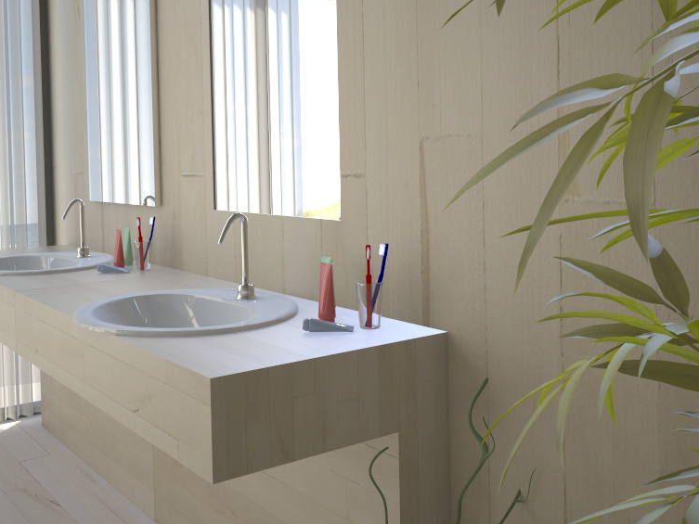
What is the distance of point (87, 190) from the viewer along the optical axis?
3.36 meters

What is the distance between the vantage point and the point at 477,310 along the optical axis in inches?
63.4

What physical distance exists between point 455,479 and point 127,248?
1.57 meters

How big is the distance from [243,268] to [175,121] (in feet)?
2.69

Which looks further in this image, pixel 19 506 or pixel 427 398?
pixel 19 506

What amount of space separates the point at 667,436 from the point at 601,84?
3.21 feet

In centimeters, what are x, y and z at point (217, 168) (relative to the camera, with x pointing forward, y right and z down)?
(244, -39, -28)

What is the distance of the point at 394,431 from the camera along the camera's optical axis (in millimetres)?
1625

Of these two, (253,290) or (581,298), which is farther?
(253,290)

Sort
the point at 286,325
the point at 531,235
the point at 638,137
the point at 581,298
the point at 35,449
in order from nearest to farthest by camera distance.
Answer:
the point at 638,137 < the point at 531,235 < the point at 581,298 < the point at 286,325 < the point at 35,449

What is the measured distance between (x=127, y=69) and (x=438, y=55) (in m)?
1.60

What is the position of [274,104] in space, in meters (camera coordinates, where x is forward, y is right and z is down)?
(2.15, -0.20, -0.42)

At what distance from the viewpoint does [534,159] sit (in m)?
1.46

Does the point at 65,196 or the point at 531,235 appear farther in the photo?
the point at 65,196

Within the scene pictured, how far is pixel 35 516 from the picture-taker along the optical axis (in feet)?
8.98

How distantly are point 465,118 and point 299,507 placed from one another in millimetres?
981

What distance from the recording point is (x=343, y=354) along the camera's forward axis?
1533 millimetres

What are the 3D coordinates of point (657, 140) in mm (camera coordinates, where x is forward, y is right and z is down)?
(395, 150, -59)

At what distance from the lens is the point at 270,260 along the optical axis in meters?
2.23

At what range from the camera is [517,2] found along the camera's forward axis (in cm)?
145

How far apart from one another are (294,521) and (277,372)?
665 millimetres

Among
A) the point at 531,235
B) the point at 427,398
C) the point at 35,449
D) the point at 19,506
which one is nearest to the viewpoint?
the point at 531,235

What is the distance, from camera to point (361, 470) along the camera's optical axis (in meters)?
1.74
